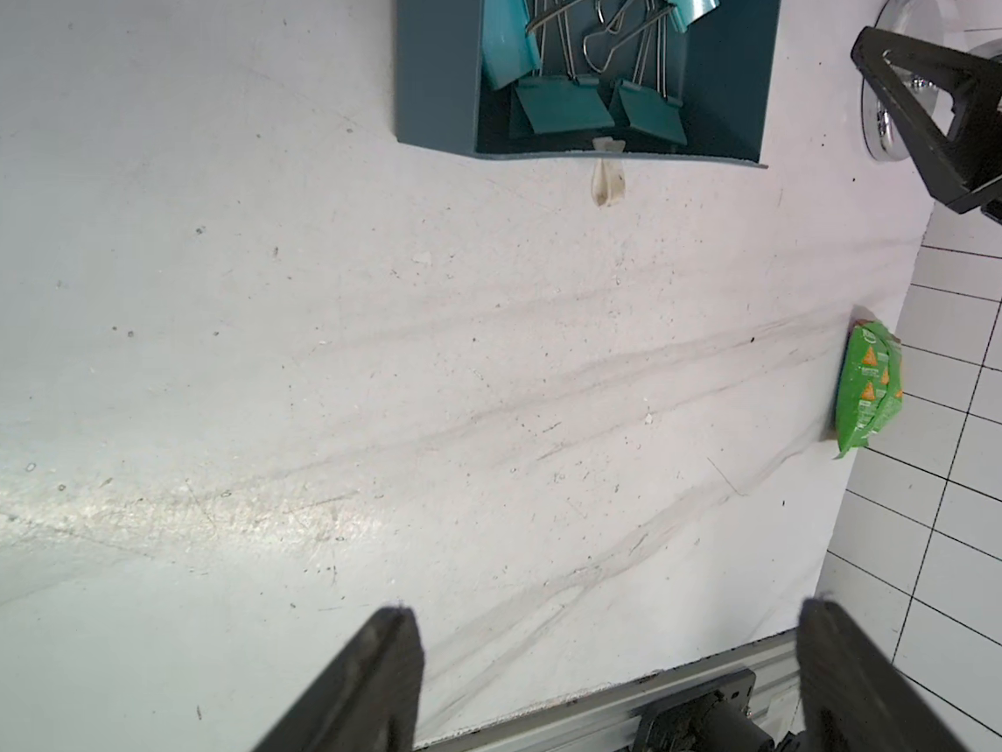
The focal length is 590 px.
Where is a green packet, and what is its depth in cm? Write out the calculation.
Position in the image: (871, 392)
Edges: (865, 445), (877, 320)
Size in the image = √((877 − 865)² + (445 − 320)²) = 126 px
Physical size ≈ 13.6 cm
Depth = focal length × physical size / size in the image = 590 × 13.6 / 126 = 63.7 cm
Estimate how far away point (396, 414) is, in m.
0.267
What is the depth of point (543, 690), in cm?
38.9
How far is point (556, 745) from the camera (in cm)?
41.5
